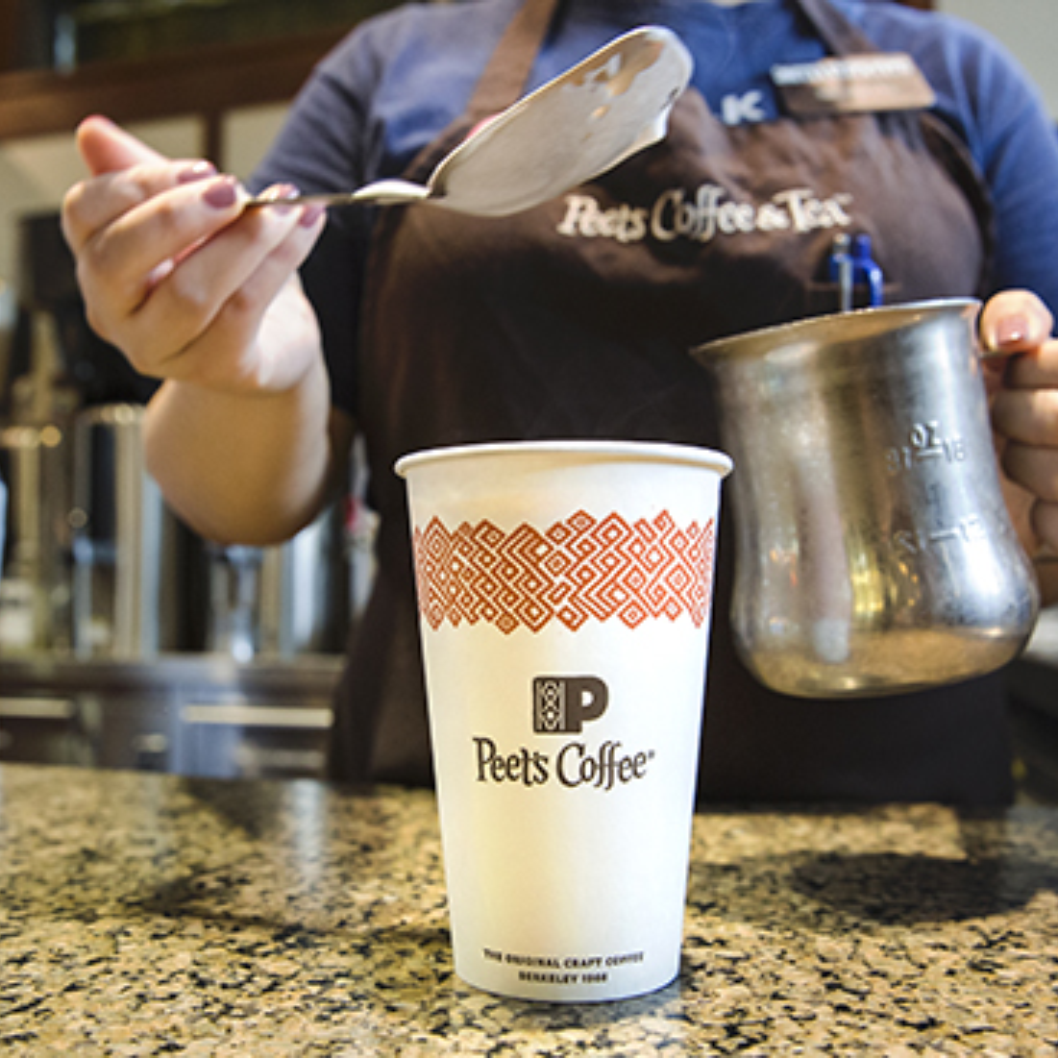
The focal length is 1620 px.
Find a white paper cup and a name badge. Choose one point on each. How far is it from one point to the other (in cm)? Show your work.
White paper cup: pixel (563, 701), depth ≈ 46.0 cm
Name badge: pixel (851, 85), depth ≈ 77.1 cm
Difference in the image plane ≈ 30.3 cm
Depth difference = 77.1 − 46.0 = 31.1 cm
Distance = √(difference in the image plane² + depth difference²) = √(30.3² + 31.1²) = 43.4 cm
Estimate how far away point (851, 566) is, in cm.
56.6
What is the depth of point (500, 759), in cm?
46.9
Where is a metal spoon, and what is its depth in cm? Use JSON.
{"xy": [549, 131], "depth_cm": 57.3}
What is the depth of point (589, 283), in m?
0.755
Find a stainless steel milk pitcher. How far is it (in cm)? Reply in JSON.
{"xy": [869, 503], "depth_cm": 56.5}
